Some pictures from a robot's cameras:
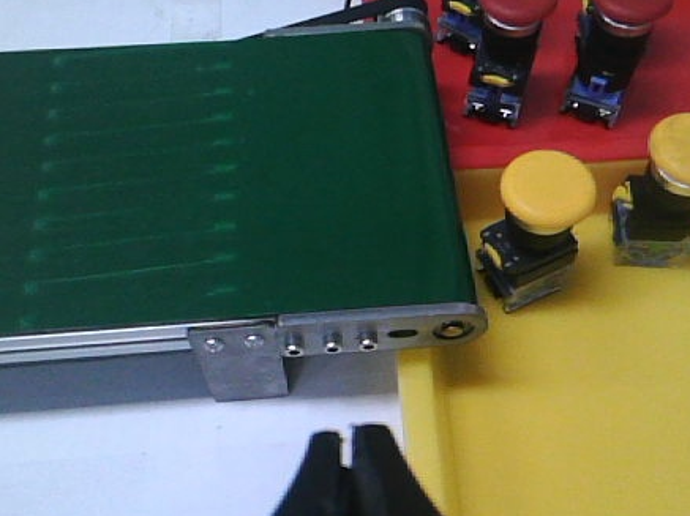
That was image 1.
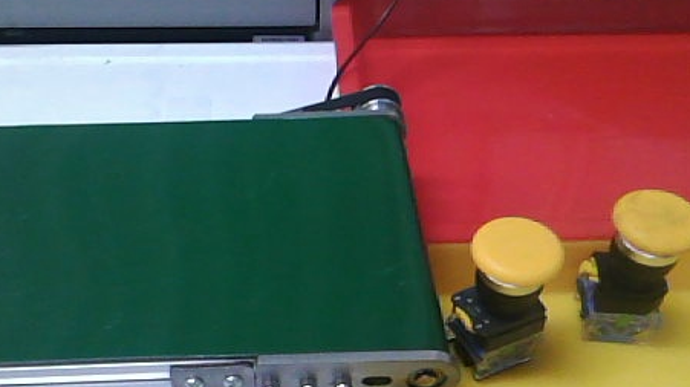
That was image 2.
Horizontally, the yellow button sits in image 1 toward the right.
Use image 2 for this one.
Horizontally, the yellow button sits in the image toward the right.
